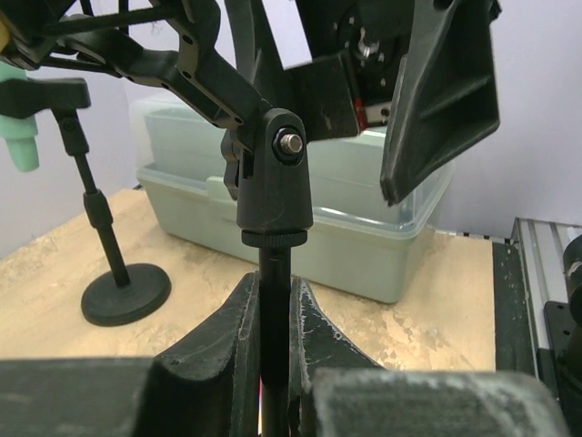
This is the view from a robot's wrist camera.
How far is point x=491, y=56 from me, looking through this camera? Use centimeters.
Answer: 17.2 cm.
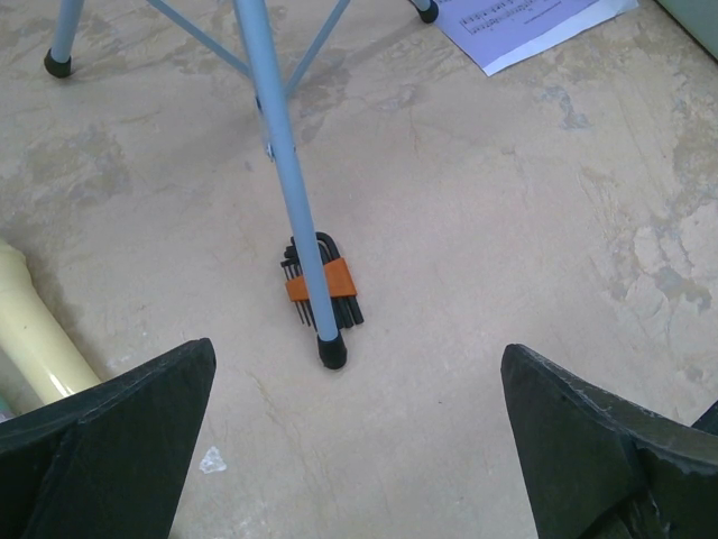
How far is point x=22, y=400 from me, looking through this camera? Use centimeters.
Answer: 33.9 cm.
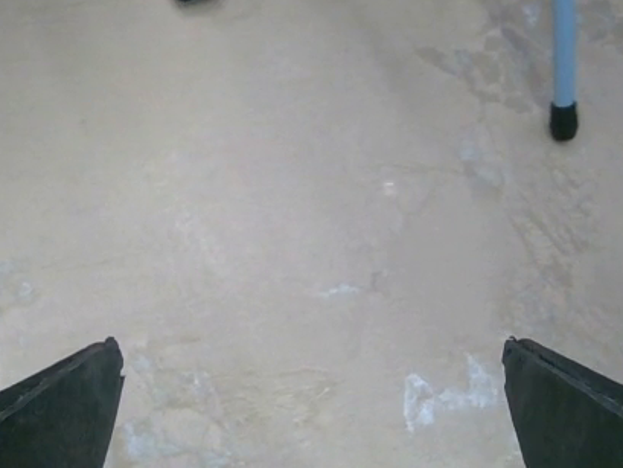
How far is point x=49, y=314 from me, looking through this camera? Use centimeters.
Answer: 41.3 cm.
